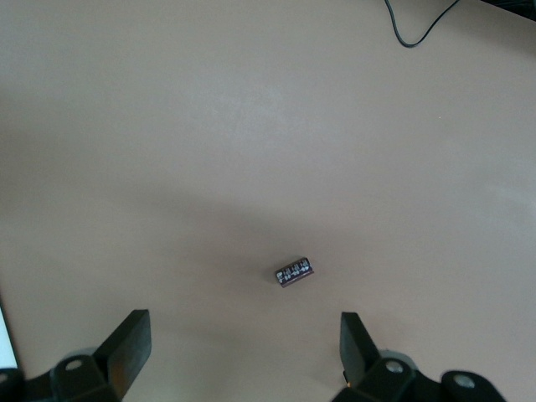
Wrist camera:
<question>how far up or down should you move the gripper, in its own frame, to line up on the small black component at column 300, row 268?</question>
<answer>10.0 centimeters down.</answer>
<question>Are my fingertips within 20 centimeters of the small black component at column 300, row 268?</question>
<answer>No.</answer>
